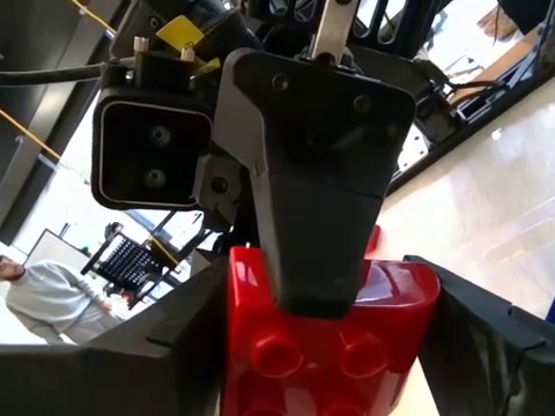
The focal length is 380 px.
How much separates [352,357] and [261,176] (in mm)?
45

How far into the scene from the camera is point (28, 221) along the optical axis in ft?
12.09

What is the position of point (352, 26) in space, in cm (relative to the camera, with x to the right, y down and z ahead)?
(2.4, -5.9, 12.2)

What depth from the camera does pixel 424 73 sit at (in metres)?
0.50

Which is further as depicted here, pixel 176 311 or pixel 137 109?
pixel 137 109

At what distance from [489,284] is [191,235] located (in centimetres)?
222.0

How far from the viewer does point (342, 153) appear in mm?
100

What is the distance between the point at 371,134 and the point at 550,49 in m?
0.50

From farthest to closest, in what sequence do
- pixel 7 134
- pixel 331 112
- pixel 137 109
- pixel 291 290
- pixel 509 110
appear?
pixel 7 134 → pixel 509 110 → pixel 137 109 → pixel 331 112 → pixel 291 290

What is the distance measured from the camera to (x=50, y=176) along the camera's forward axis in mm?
3493

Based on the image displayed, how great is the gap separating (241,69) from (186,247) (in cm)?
233.3

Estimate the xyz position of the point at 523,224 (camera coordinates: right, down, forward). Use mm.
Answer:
(240, 16, 365)

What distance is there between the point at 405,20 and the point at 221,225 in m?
0.10

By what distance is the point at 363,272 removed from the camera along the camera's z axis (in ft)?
0.26

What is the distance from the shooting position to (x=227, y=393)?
0.08m

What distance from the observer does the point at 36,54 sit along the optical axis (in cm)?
300.2

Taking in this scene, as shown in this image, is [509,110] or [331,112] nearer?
[331,112]

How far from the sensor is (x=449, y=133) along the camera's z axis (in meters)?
0.55

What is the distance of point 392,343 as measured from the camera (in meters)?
0.07

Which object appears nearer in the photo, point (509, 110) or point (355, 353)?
point (355, 353)

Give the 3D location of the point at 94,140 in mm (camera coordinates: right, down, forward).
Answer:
(-71, -26, 144)

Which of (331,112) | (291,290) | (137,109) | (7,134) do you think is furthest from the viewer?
(7,134)

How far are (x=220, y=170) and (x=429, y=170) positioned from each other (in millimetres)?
489
